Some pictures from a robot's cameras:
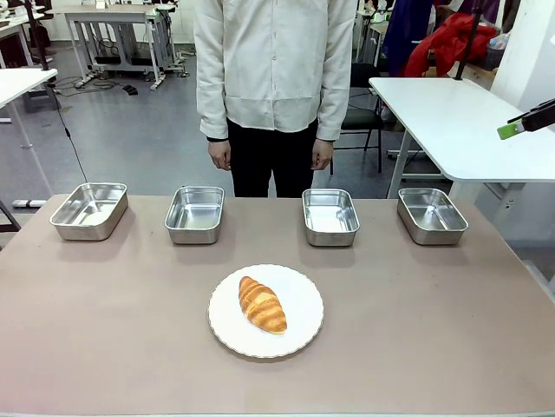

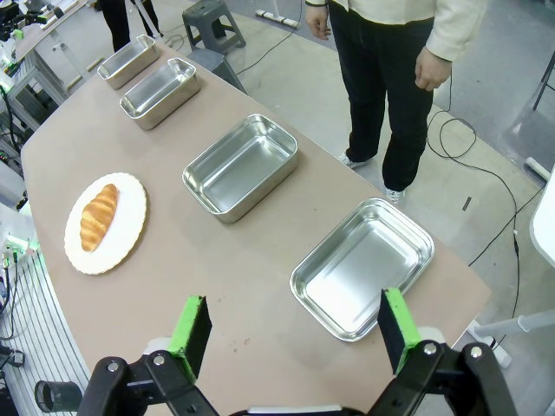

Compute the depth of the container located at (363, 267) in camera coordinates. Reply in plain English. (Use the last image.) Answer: It's 44.9 centimetres away.
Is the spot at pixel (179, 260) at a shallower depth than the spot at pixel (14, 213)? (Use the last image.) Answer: yes
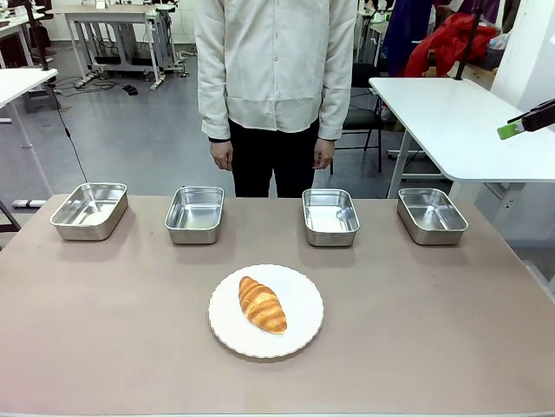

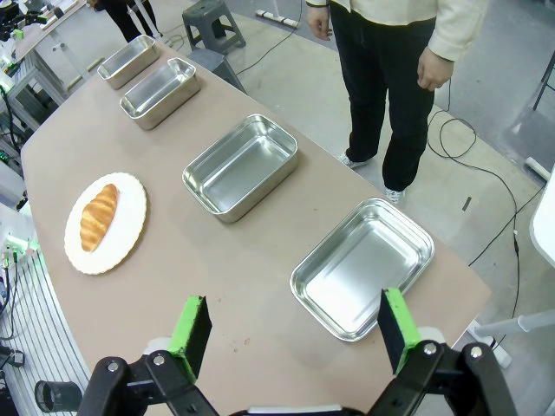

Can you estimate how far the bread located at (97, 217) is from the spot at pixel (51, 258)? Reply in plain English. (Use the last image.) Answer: About 19.4 centimetres, straight-line.
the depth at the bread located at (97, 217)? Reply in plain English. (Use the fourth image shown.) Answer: Estimated at 54.0 centimetres.
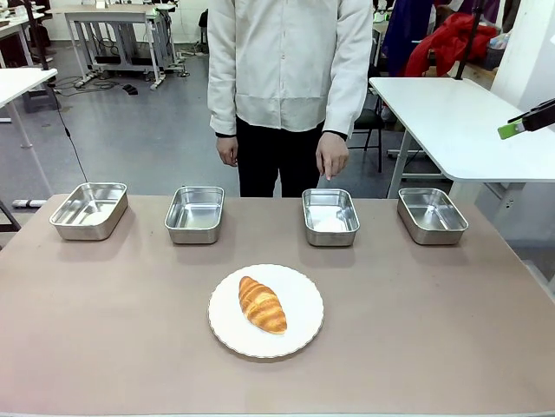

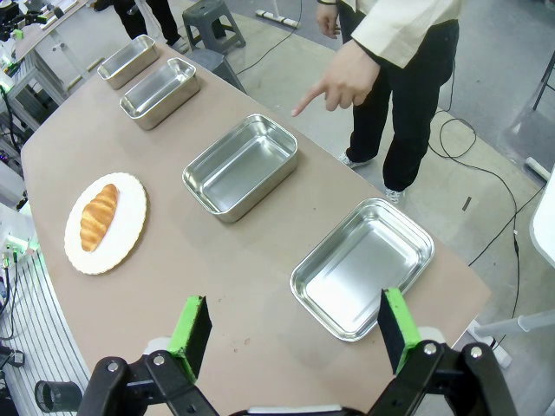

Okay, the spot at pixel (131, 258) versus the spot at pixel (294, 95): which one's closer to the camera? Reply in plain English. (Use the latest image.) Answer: That's the spot at pixel (131, 258).
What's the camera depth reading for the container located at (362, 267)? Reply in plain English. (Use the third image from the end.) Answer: It's 45.0 centimetres away.
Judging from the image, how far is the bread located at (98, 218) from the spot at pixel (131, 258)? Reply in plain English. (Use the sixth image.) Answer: About 10.8 centimetres.
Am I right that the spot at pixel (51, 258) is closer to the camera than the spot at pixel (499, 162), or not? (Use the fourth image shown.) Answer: yes
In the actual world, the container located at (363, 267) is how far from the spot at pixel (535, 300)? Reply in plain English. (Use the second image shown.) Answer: Roughly 129.2 centimetres.
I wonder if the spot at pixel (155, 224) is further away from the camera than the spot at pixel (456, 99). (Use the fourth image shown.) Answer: no
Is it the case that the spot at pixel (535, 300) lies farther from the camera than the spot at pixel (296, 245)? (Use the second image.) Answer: yes
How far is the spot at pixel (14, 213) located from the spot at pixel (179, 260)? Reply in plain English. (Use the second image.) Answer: roughly 74.3 centimetres
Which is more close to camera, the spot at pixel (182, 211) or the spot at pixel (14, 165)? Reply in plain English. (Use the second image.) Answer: The spot at pixel (182, 211) is in front.
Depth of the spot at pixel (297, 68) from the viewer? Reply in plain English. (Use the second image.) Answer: Around 194.3 centimetres.
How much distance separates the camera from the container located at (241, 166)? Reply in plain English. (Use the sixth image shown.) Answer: Roughly 56.7 centimetres.
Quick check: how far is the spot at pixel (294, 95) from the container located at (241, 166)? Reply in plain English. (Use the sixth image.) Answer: About 144.6 centimetres.
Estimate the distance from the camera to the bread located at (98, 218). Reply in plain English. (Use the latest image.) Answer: Looks like 54.1 centimetres.
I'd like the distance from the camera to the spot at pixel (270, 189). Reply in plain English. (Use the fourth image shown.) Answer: Close to 51.8 centimetres.
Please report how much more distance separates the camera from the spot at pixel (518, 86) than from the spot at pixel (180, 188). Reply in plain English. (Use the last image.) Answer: By about 98.9 centimetres.
